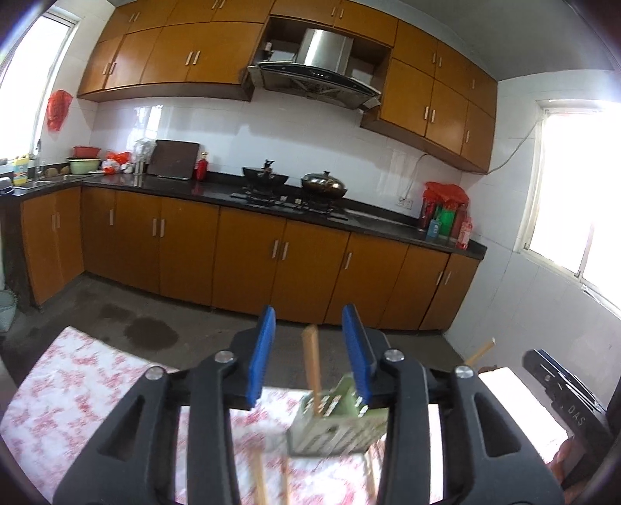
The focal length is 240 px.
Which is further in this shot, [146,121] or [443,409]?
[146,121]

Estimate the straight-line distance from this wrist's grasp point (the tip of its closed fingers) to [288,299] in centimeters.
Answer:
137.5

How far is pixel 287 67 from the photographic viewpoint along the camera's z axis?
1100mm

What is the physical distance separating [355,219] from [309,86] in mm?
977

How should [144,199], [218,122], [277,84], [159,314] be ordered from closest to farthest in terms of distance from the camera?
[144,199] < [159,314] < [277,84] < [218,122]

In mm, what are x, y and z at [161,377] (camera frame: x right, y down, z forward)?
(-51, 43, 63)

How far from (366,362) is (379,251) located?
1.420 m

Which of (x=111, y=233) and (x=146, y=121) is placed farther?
(x=146, y=121)

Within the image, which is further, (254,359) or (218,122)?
(218,122)

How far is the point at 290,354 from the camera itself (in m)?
1.310

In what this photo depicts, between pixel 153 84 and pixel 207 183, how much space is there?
2.952 feet

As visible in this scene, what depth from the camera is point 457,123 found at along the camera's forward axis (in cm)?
138.3

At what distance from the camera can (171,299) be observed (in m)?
1.460

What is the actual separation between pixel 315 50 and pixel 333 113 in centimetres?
55.7

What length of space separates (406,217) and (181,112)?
83.35 inches

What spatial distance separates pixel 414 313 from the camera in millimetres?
1643

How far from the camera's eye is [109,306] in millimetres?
1131

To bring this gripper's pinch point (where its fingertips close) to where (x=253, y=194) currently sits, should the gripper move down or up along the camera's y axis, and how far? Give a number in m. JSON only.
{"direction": "up", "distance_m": 0.409}

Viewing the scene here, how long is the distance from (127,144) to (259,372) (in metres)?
2.336

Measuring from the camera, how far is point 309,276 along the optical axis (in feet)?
4.713

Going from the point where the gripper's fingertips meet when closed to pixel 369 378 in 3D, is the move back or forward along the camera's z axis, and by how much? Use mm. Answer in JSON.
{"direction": "back", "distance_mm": 58}

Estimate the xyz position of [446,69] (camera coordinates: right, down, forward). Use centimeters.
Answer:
(108.3, -144.6, 121.6)

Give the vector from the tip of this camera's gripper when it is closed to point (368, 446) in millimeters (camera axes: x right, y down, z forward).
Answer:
(90, 258, 136)

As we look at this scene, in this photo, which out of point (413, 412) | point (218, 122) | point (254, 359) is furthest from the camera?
point (218, 122)

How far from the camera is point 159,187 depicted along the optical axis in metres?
1.202

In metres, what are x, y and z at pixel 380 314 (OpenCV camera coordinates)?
(0.504, 0.431, 1.605)

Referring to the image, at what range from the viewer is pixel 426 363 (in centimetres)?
142.5
